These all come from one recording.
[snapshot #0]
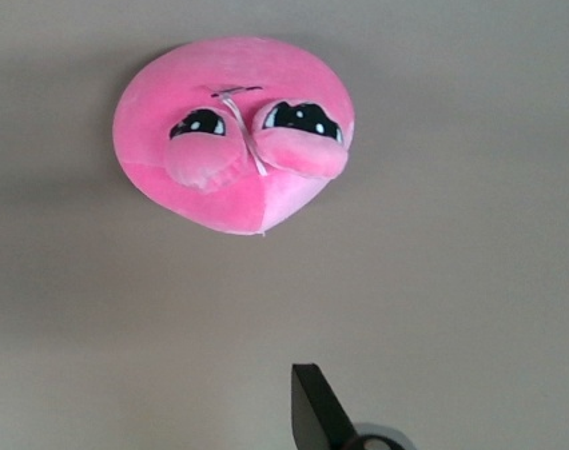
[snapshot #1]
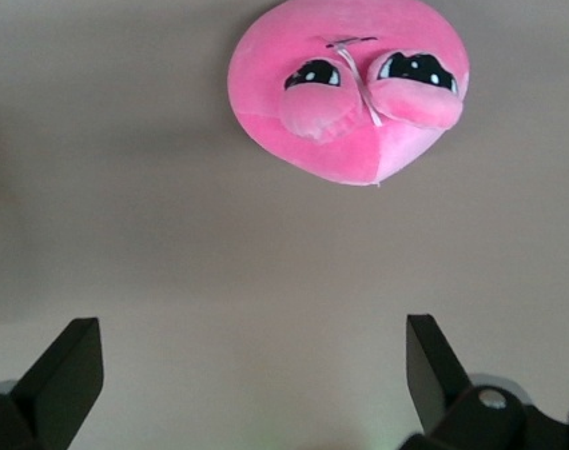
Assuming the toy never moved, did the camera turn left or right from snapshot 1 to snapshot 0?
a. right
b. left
a.
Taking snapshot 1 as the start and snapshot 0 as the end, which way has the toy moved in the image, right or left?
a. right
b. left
b.
